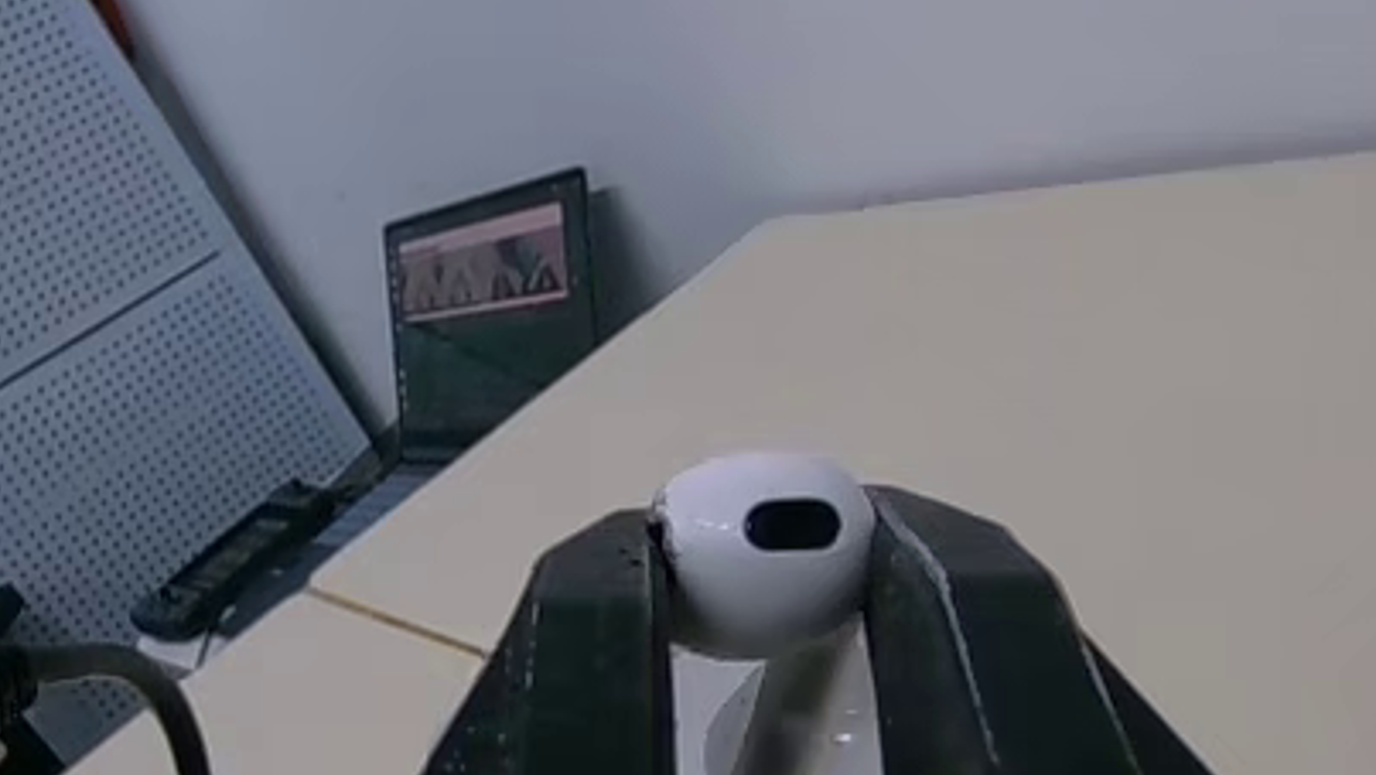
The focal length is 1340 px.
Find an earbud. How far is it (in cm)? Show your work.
Location: (763, 527)
Opposite edges: (753, 455), (786, 647)
Apparent span = sqrt((786 - 753)**2 + (647 - 455)**2) = 195 px
Physical span ~ 1.4 cm
Distance = focal length * physical span / apparent span = 1340 * 1.4 / 195 = 9.6 cm
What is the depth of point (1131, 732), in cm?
6.9
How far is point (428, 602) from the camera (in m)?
0.62
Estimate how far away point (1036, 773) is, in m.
0.07
